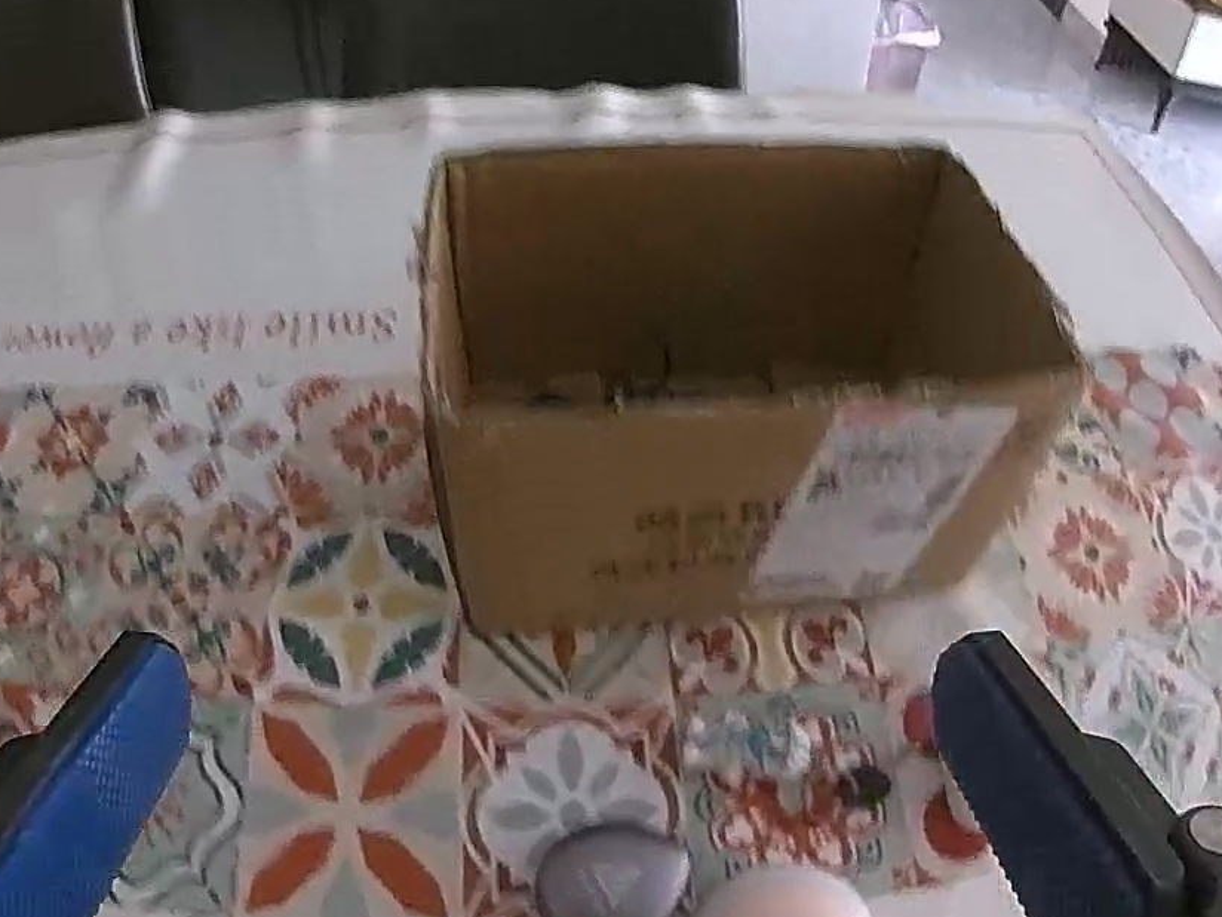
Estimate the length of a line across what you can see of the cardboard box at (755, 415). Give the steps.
Physical size ≈ 19.6 cm
Opposite edges: (732, 144), (772, 603)
Apparent size = sqrt((772 - 732)^2 + (603 - 144)^2) = 461 px
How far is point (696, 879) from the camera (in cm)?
31.8
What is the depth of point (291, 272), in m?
0.56
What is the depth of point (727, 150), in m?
0.38
